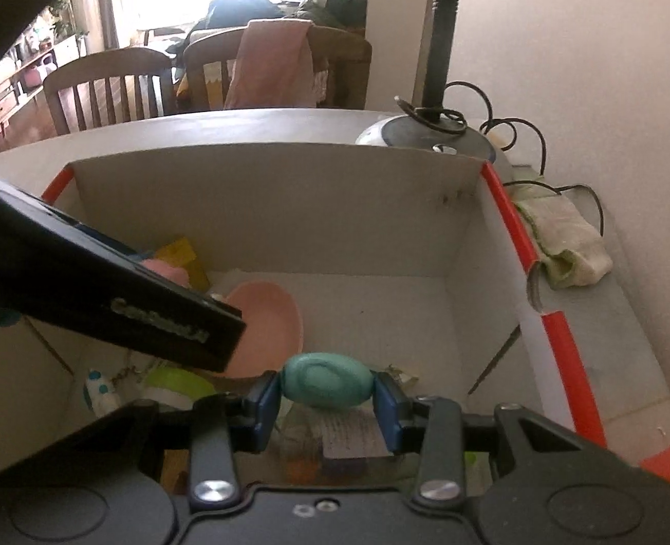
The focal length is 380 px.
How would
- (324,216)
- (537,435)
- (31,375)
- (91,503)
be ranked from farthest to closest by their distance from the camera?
(324,216) > (31,375) > (537,435) > (91,503)

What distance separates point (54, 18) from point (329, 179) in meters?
4.62

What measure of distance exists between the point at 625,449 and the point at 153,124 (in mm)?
631

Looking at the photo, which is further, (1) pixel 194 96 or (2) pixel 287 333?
(1) pixel 194 96

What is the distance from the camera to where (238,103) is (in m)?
0.86

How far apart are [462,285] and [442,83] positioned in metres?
0.26

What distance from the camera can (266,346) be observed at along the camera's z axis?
0.717 ft

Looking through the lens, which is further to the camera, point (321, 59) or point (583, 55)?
point (321, 59)

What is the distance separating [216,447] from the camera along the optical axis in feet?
0.23

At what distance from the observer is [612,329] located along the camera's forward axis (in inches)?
10.44

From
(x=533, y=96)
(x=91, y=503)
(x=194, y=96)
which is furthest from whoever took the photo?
(x=194, y=96)

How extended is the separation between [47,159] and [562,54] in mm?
735

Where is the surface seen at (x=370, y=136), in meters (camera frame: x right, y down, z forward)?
(0.039, -0.147, 0.396)

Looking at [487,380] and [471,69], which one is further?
[471,69]

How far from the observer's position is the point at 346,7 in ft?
5.01

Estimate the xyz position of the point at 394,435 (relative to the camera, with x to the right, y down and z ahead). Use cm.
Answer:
(1.6, 4.3, 9.6)

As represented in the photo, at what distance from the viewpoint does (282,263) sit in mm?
278

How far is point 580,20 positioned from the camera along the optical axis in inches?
13.46

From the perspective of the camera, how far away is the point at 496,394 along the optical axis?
0.18m

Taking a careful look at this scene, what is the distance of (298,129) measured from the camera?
1.481 feet

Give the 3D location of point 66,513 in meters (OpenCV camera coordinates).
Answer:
(-0.042, 0.037, 0.040)

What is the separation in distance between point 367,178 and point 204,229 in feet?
0.38

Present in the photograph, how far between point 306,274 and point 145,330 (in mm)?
194
